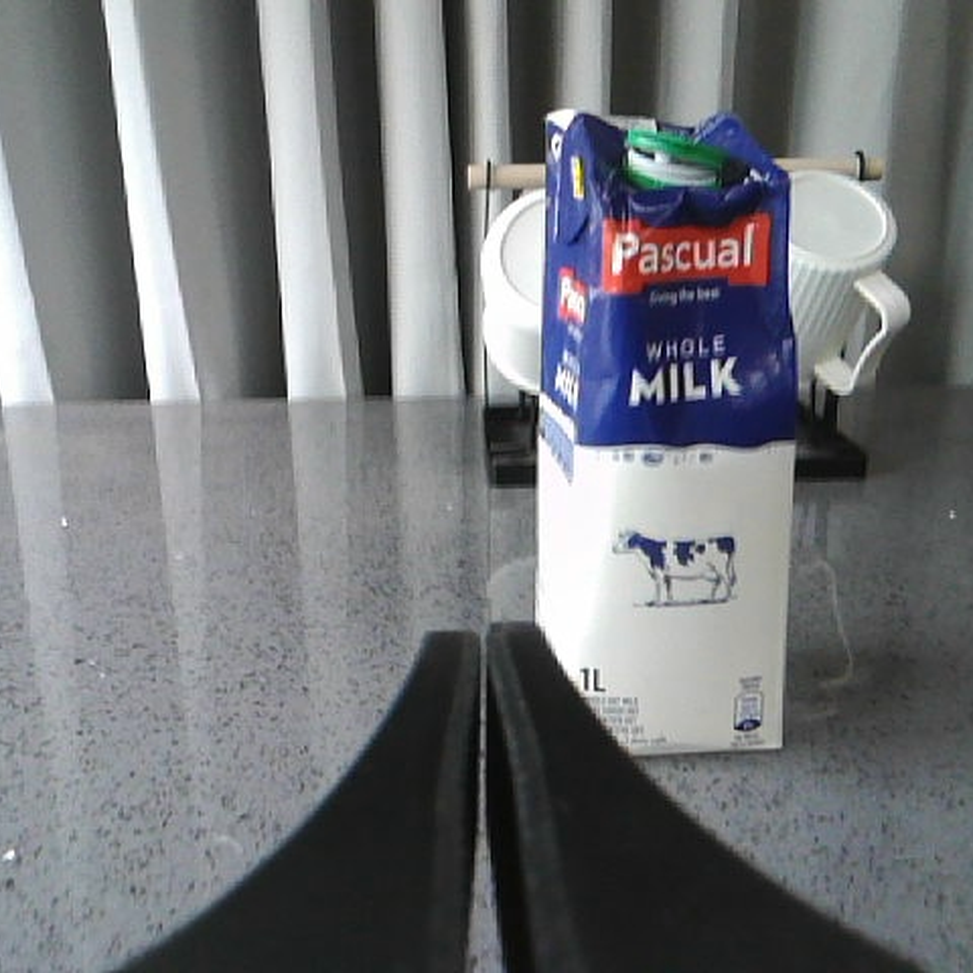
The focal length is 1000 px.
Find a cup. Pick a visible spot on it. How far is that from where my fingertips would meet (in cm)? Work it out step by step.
Where the fingertips would meet: at (498, 729), depth ≈ 11.6 cm
Cup: at (842, 223), depth ≈ 53.9 cm
Forward = object depth - fingertip depth = 53.9 - 11.6 = 42.3 cm
Right of the fingertips ≈ 18.3 cm
Down from the fingertips ≈ -15.2 cm
Straight-line distance = sqrt(forward^2 + right^2 + down^2) = sqrt(42.3^2 + 18.3^2 + (-15.2)^2) = 48.5 cm
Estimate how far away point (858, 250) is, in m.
0.53
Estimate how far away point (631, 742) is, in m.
0.33
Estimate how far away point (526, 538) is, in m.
0.51
